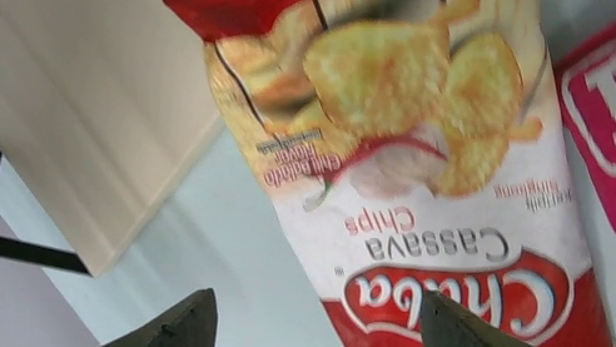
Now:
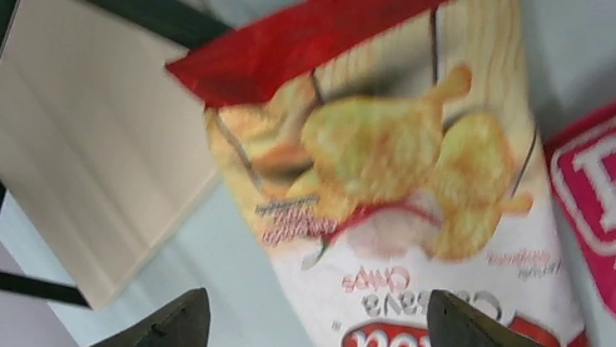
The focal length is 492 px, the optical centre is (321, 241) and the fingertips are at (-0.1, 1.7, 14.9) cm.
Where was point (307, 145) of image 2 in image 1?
[310, 76]
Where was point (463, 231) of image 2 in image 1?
[470, 163]
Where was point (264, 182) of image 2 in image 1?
[266, 117]
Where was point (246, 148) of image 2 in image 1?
[246, 83]
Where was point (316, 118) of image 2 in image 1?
[319, 46]
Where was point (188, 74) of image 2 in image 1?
[185, 6]
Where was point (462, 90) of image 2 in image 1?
[471, 9]
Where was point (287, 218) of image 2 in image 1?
[290, 156]
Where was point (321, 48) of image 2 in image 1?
out of view
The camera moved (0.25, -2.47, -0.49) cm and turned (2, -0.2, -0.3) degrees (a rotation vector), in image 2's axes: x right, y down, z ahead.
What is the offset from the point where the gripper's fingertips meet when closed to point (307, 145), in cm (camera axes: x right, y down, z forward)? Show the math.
Same point in image 1: (310, 76)
Lens distortion: small
Without the rotation = (310, 76) rotated by (-2, 0.2, 0.3) degrees = (313, 95)
Shift in y = 95 − 145 = -50 px
Pixels from centre = 95 − 241 = -146 px
Depth = (focal length × move down − pixels from centre × move ahead) ÷ shift = (492 × (-2.47) − (-146) × (-0.49)) ÷ (-50) = (-1215.24 − 71.54) ÷ (-50) = -1286.78 ÷ (-50) = 25.7 cm
Right of the camera = (x − centre x) × depth ÷ focal length = (307 − 321) × 25.7 ÷ 492 = -0.7 cm
Down from the camera = (y − centre y) × depth ÷ focal length = (145 − 241) × 25.7 ÷ 492 = -5.0 cm
From the fingertips = (right, down, depth) − fingertips = (-0.7, -5.0, 25.7) − (-0.1, 1.7, 14.9) = (-0.6, -6.7, 10.8) cm
Between the fingers? no
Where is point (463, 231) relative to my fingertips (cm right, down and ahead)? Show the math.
Same point in image 1: (470, 163)
Lens distortion: small
Without the rotation = (470, 163) rotated by (-2, 0.2, 0.3) degrees = (472, 181)
Shift in y = 181 − 231 = -50 px
Pixels from centre = 181 − 241 = -60 px
Depth = (focal length × move down − pixels from centre × move ahead) ÷ shift = (492 × (-2.47) − (-60) × (-0.49)) ÷ (-50) = (-1215.24 − 29.4) ÷ (-50) = -1244.64 ÷ (-50) = 24.9 cm
Right of the camera = (x − centre x) × depth ÷ focal length = (463 − 321) × 24.9 ÷ 492 = 7.2 cm
Down from the camera = (y − centre y) × depth ÷ focal length = (231 − 241) × 24.9 ÷ 492 = -0.5 cm
From the fingertips = (right, down, depth) − fingertips = (7.2, -0.5, 24.9) − (-0.1, 1.7, 14.9) = (7.3, -2.2, 10.0) cm
Between the fingers? no
